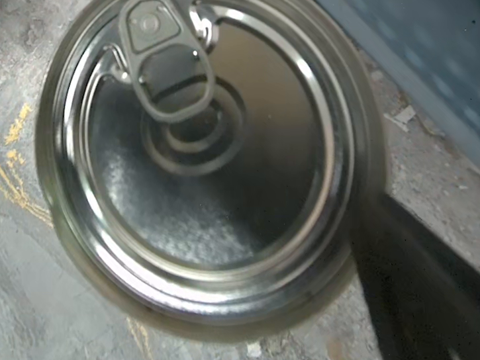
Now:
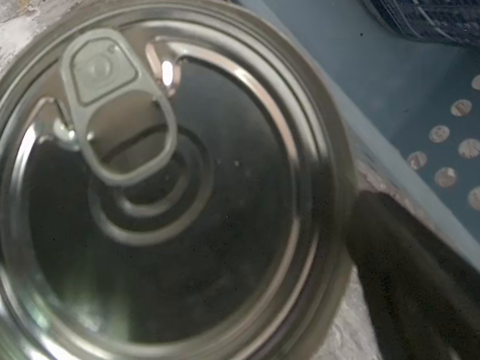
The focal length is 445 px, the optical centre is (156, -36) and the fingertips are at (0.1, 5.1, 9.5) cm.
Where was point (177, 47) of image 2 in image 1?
[217, 10]
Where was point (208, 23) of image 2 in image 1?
out of view
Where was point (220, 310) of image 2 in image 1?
[253, 243]
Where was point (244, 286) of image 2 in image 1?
[275, 226]
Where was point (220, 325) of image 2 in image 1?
[252, 255]
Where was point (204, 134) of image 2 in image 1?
[241, 88]
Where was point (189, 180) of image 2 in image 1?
[227, 126]
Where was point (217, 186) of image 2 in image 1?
[251, 134]
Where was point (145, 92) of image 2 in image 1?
[186, 46]
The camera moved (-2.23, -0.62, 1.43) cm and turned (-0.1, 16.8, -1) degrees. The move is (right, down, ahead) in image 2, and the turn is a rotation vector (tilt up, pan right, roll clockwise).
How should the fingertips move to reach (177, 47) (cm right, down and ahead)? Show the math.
In image 1: (217, 10)
Lens distortion: small
Corrected for the turn = (217, 10) rotated by (0.1, -16.8, 1) degrees = (85, 9)
Shift in x = 85 − 177 = -92 px
Pixels from centre = 85 − 156 = -71 px
Depth = (focal length × move right − pixels from centre × move ahead) / shift = (445 × (-2.23) − (-71) × 1.43) / (-92) = (-992.35 − (-101.53)) / (-92) = -890.82 / (-92) = 9.7 cm
Right of the camera = (x − centre x) × depth / focal length = (177 − 156) × 9.7 / 445 = 0.5 cm
Down from the camera = (y − centre y) × depth / focal length = (47 − (-36)) × 9.7 / 445 = 1.8 cm
Offset = (right, down, depth) − fingertips = (0.5, 1.8, 9.7) − (0.1, 5.1, 9.5) = (0.4, -3.3, 0.2) cm
Between the fingers? no
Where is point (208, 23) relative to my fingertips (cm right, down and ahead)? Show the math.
In image 1: out of view, so can't triangulate
Depth ≈ 9.7 cm
Right of the camera = (x − centre x) × depth / focal length = (208 − 156) × 9.7 / 445 = 1.1 cm
Down from the camera = (y − centre y) × depth / focal length = (23 − (-36)) × 9.7 / 445 = 1.3 cm
Offset = (right, down, depth) − fingertips = (1.1, 1.3, 9.7) − (0.1, 5.1, 9.5) = (1.0, -3.8, 0.2) cm
Between the fingers? no
